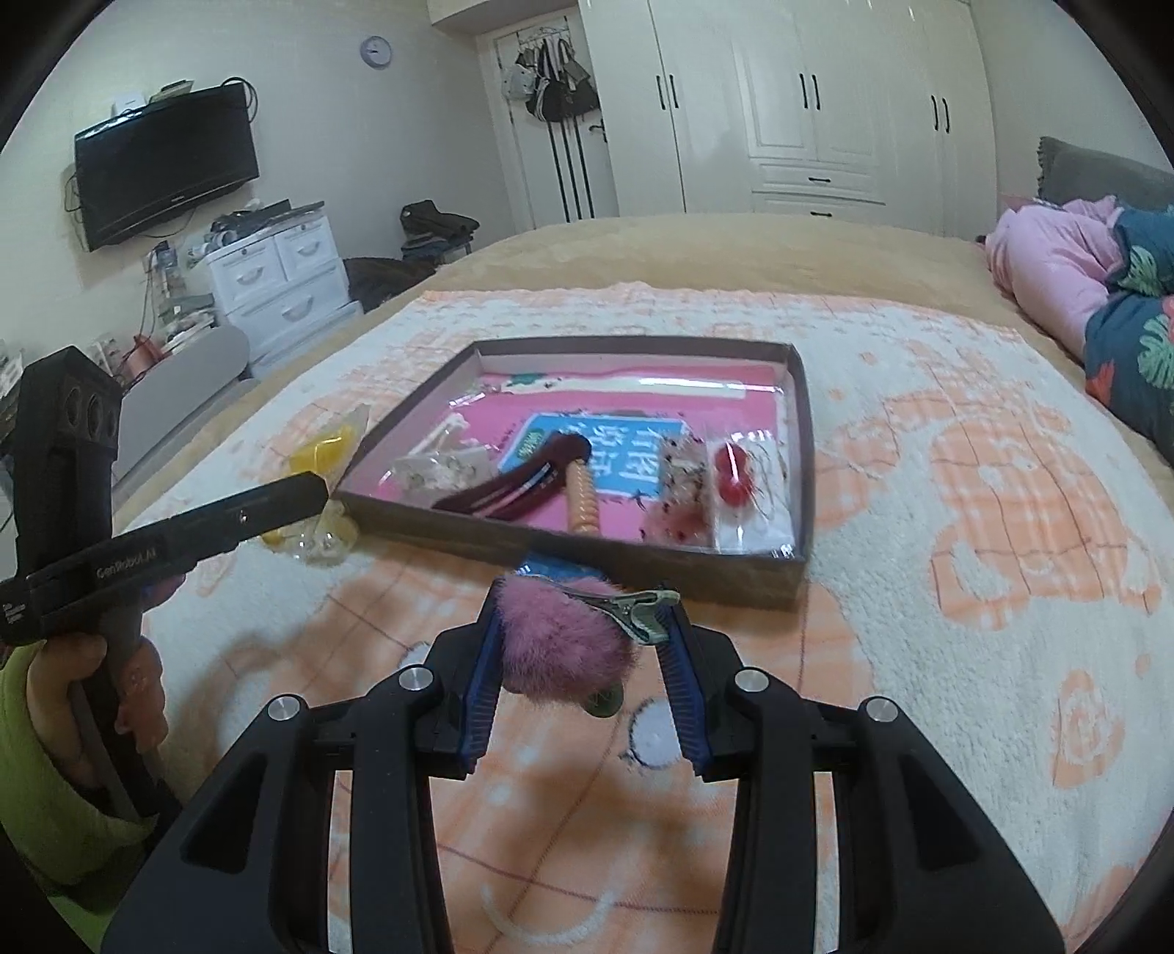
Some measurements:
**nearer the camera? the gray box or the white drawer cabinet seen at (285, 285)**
The gray box.

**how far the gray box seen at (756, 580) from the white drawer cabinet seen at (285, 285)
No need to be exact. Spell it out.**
One hundred seventy centimetres.

